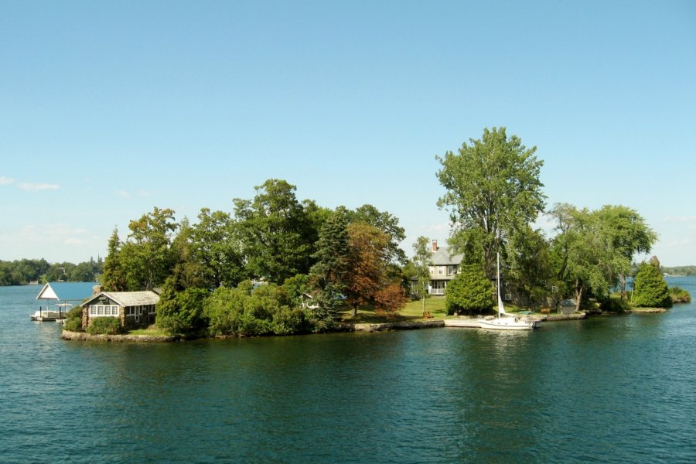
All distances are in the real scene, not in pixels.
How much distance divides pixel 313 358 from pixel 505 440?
24.9m

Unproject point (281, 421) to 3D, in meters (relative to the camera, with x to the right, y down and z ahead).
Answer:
(-4.12, 11.70, 32.19)

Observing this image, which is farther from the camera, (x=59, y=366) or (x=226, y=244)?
(x=226, y=244)

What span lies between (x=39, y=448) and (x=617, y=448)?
103ft

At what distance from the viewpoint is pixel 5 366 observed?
49.6m

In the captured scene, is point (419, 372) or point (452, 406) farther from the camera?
point (419, 372)

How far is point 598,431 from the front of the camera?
98.8 feet

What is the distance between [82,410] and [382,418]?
795 inches

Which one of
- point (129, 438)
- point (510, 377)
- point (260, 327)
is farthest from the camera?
point (260, 327)

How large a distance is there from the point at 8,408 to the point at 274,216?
157 feet

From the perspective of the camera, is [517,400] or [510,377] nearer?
[517,400]

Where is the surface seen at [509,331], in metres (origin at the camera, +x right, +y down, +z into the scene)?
(21.26, 13.10, 68.88)

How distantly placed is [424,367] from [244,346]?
71.4ft

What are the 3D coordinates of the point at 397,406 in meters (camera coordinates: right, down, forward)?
(3.31, 11.76, 35.22)

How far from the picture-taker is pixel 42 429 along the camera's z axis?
31.6 metres

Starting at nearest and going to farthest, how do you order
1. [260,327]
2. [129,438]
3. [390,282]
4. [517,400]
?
[129,438] < [517,400] < [260,327] < [390,282]

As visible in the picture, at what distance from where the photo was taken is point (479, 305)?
78.4 meters

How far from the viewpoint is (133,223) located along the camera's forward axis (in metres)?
78.3

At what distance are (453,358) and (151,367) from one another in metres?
28.2

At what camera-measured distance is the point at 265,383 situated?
41.1 m

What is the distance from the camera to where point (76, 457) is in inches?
1078

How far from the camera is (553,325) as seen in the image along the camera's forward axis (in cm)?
7469

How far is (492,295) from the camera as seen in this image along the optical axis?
262 feet
